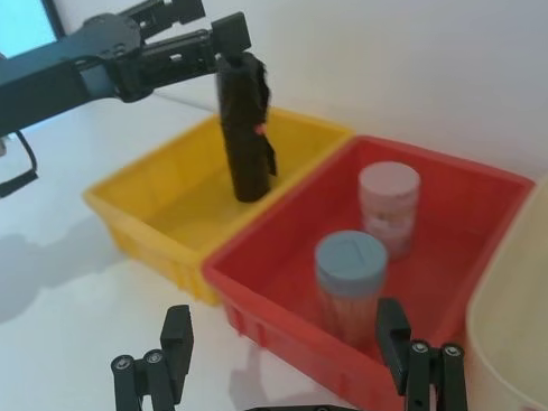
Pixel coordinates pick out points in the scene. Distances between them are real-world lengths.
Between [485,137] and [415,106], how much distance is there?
0.265 feet

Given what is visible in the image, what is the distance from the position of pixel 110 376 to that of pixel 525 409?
291mm

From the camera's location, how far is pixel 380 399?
0.875ft

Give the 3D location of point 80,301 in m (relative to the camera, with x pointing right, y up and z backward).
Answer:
(-0.183, -0.091, -0.409)

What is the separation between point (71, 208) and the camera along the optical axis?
526mm

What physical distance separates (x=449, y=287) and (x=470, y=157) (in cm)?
17.1

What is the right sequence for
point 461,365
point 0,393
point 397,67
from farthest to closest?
point 397,67, point 0,393, point 461,365

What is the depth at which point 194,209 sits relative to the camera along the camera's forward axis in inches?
19.71

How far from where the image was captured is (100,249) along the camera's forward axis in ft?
1.52

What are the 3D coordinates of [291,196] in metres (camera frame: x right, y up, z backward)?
(0.016, 0.008, -0.391)

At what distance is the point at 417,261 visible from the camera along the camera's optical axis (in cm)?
40.5

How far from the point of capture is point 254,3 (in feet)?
1.81

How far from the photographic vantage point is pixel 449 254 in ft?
1.33

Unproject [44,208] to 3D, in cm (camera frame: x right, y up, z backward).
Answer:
(-28.0, -0.4, -53.1)

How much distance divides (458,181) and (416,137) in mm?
118

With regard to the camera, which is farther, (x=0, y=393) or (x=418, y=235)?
(x=418, y=235)

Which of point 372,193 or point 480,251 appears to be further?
point 480,251

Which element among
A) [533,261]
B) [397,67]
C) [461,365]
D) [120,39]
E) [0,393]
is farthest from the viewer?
[397,67]

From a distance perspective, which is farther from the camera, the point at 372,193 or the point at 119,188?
the point at 119,188

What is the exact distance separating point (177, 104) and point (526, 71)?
20.36 inches

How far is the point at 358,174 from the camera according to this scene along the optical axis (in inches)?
18.59

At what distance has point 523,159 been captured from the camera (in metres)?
0.45

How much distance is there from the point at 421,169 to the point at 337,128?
0.333 ft
